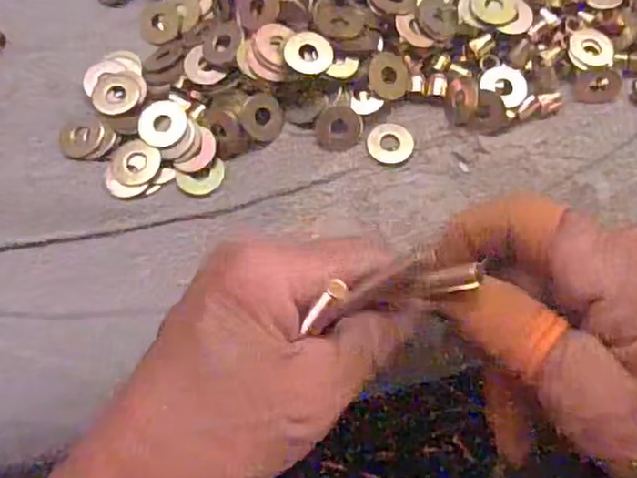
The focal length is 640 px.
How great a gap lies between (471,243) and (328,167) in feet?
0.296

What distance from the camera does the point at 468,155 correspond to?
11.07 inches

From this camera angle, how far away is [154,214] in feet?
0.910

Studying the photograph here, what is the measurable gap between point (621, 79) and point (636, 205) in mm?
59

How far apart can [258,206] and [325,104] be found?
0.176 feet

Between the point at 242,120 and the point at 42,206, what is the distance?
0.092 metres

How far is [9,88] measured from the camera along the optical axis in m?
0.293

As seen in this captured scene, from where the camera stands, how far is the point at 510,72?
28.1cm

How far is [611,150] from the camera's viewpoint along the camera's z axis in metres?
0.280

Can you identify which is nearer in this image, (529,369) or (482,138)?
(529,369)

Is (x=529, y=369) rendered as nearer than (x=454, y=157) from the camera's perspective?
Yes

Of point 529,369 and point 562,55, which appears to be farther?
point 562,55

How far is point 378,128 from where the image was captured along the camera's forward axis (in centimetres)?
28.3

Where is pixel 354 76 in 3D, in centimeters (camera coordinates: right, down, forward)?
(1.6, -7.2, 27.7)

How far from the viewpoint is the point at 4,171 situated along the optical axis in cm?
28.2

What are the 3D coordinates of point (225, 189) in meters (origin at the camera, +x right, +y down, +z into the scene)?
(-0.040, -0.022, 0.279)

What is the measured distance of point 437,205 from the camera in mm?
277

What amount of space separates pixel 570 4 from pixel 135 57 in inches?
8.24

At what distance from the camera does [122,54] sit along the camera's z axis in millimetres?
296

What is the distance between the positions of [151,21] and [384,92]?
12.0 cm

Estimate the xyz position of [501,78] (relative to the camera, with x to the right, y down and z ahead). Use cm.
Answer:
(8.3, -7.3, 28.0)
